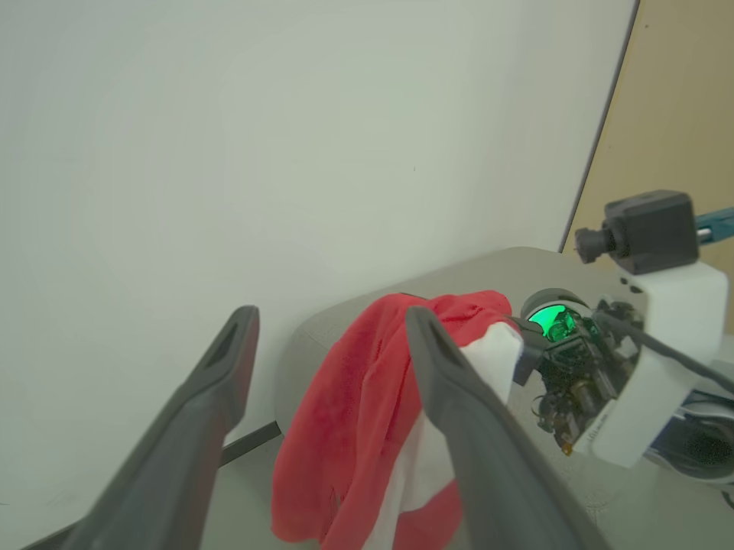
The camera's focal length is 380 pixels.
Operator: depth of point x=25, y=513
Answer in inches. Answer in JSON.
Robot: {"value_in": 18.6}
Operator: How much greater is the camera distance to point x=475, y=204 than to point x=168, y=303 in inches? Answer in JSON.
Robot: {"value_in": 22.5}
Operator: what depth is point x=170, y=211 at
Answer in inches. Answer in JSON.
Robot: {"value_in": 18.6}
